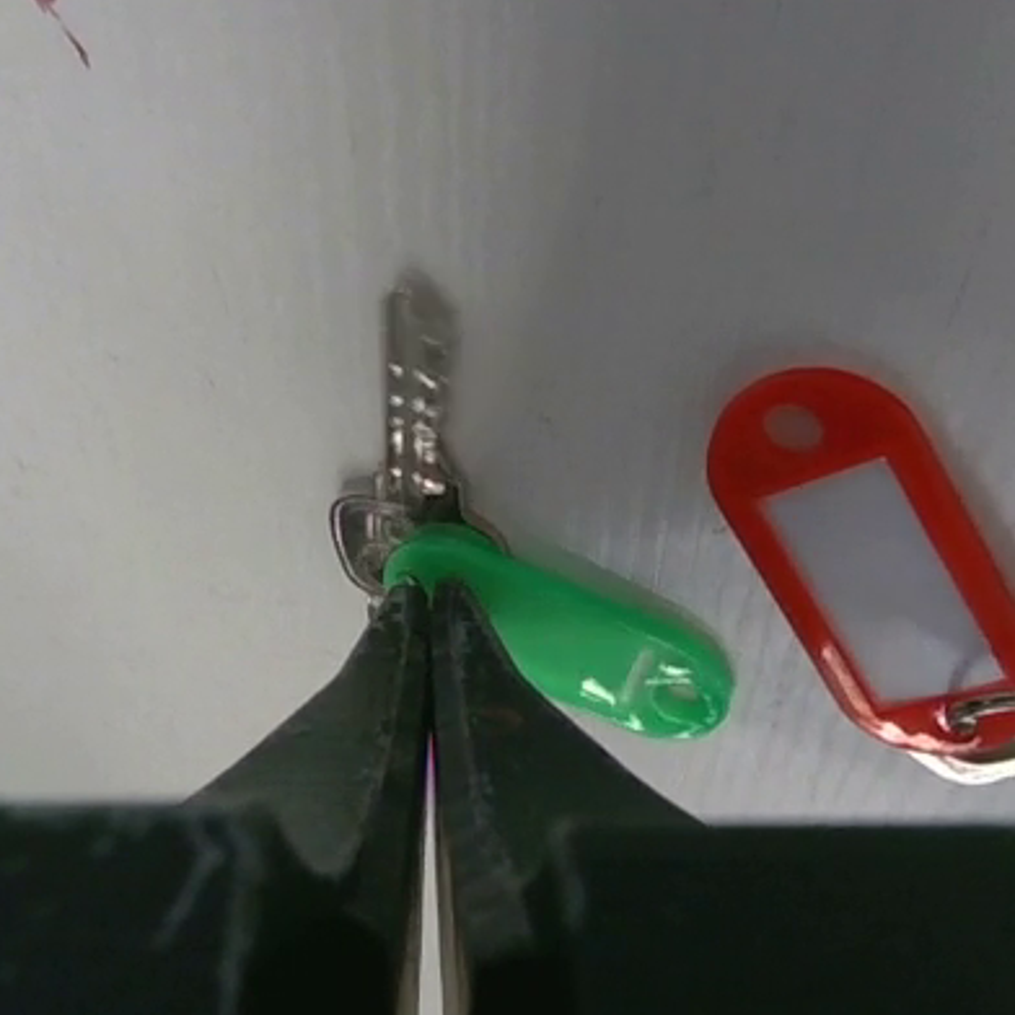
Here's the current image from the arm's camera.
Which of the red-tagged key at (832, 485) or the green tag at (612, 658) sits with a smaller gap to the image's lower border?
the green tag
Once the photo is flipped top to bottom, which side of the frame holds the red-tagged key at (832, 485), left or right?
right
Scanning this image left to right, as in English, would you reach the red-tagged key at (832, 485) before or after the centre?
after
Rotate this image 180 degrees: would the green tag at (612, 658) then appear lower than the red-tagged key at (832, 485)?
no
